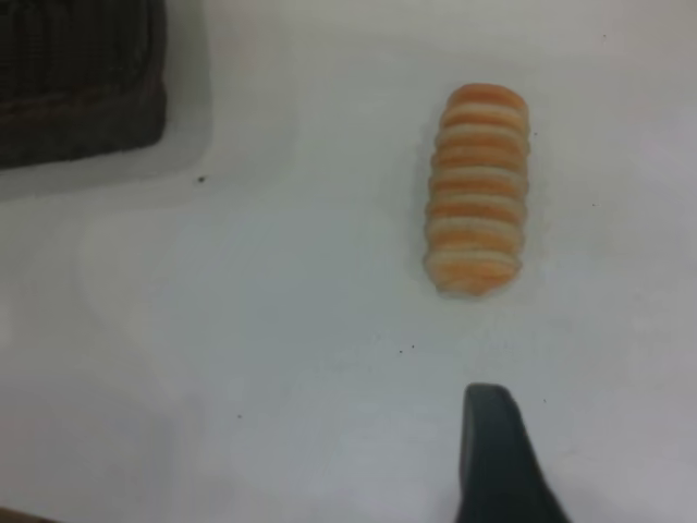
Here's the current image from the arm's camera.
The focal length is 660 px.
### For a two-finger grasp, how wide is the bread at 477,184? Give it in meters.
I'd put it at 0.061 meters.

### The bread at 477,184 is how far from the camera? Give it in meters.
It's roughly 0.420 meters from the lens.

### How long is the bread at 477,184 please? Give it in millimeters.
About 142 millimeters, I think.

